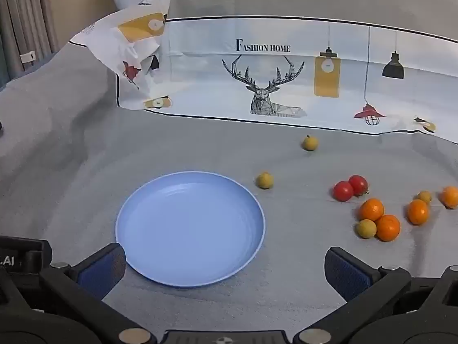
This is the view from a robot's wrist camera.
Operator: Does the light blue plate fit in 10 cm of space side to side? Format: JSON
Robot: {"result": false}
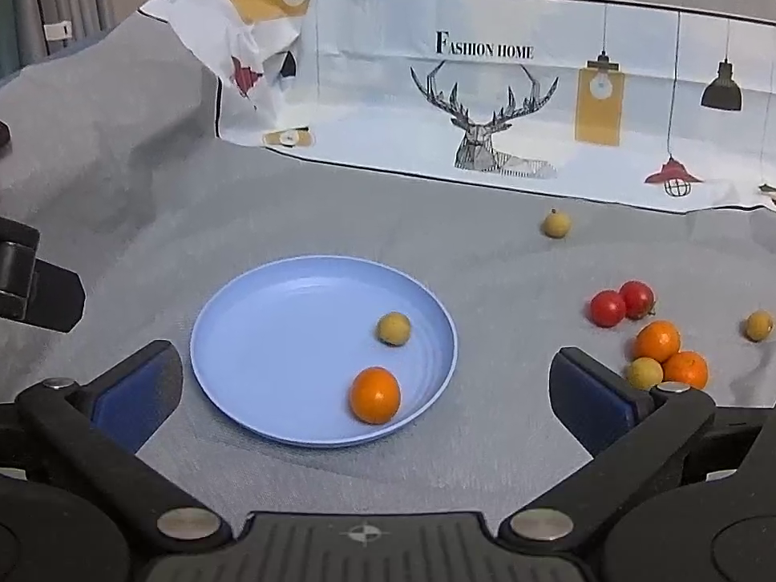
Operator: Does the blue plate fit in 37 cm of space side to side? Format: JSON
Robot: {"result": true}
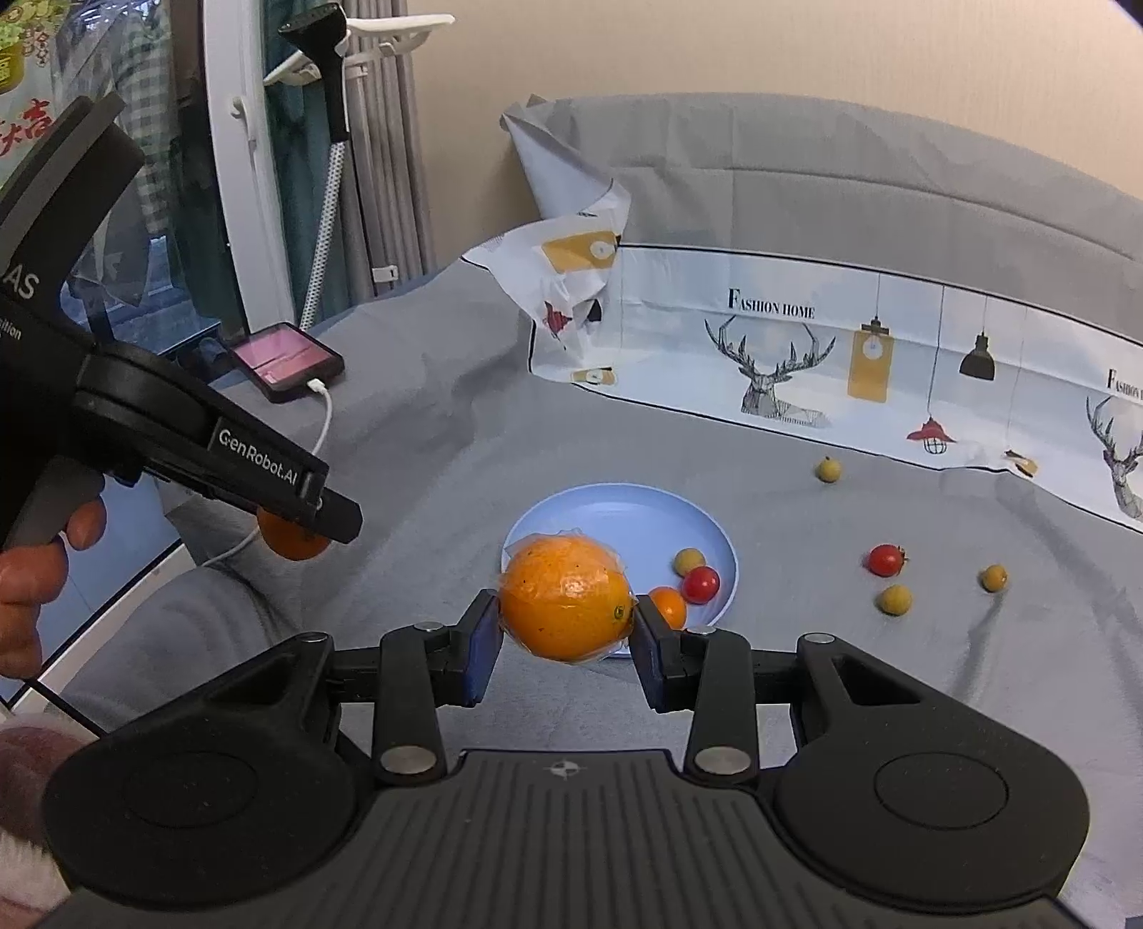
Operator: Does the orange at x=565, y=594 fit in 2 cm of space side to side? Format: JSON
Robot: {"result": false}
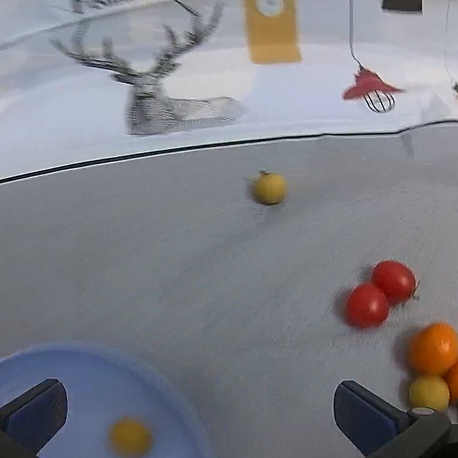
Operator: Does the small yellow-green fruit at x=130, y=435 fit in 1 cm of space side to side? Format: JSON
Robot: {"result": false}
